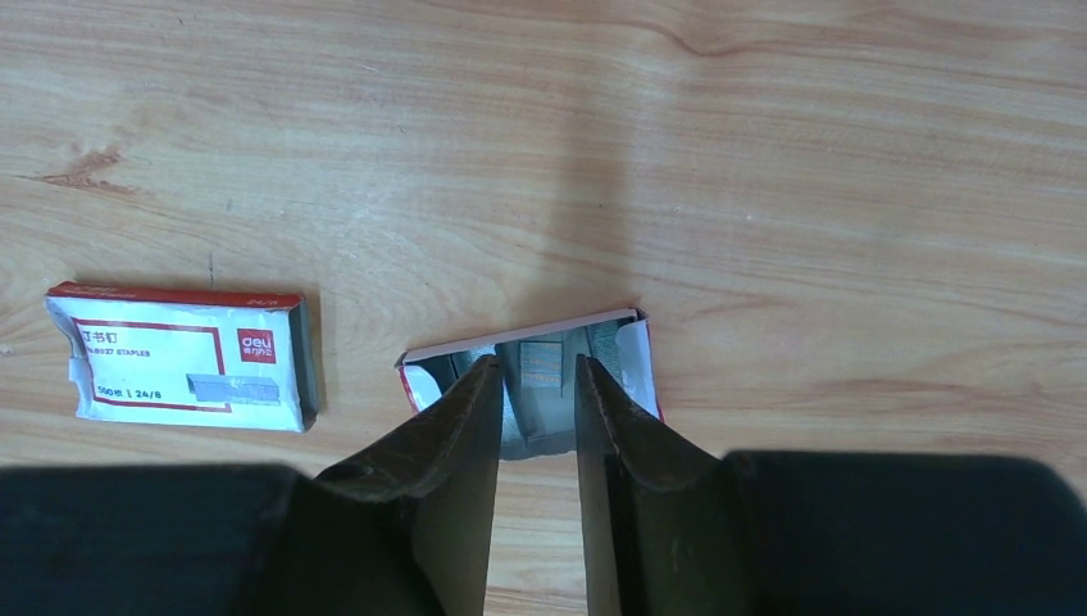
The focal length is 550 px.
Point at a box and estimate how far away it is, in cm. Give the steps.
Pixel: (186, 372)
Edge pixels: (71, 352), (311, 363)
Apparent size = √((311 - 71)² + (363 - 352)²) = 240 px
Actual size ≈ 6.6 cm
Distance from the camera = focal length × actual size / apparent size = 550 × 6.6 / 240 = 15.1 cm
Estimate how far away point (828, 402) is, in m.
0.163
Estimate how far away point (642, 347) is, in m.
0.147
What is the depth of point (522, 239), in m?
0.148
